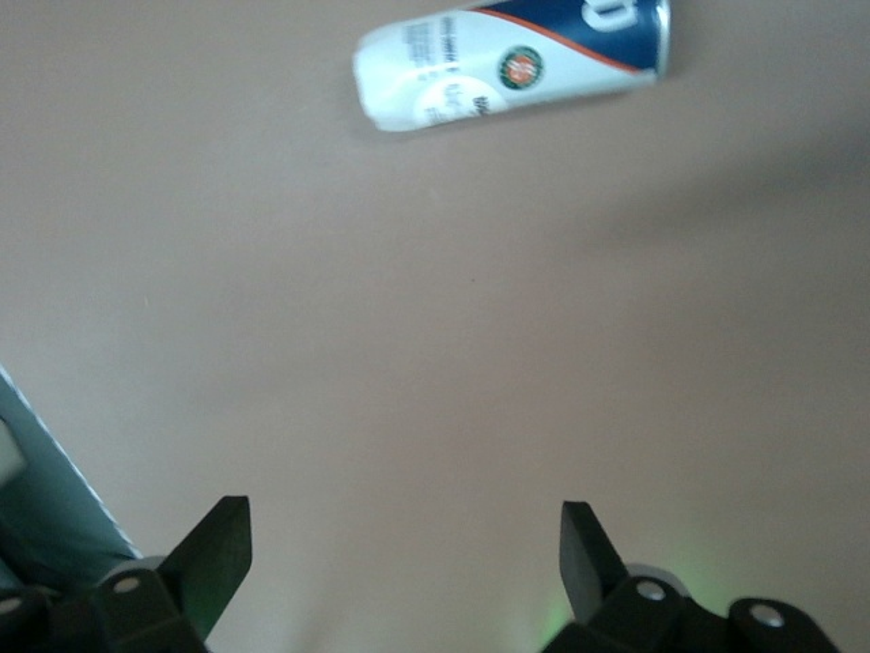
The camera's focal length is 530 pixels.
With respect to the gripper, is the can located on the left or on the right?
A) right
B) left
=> A) right
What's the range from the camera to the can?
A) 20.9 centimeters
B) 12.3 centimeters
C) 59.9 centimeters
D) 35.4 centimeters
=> D) 35.4 centimeters
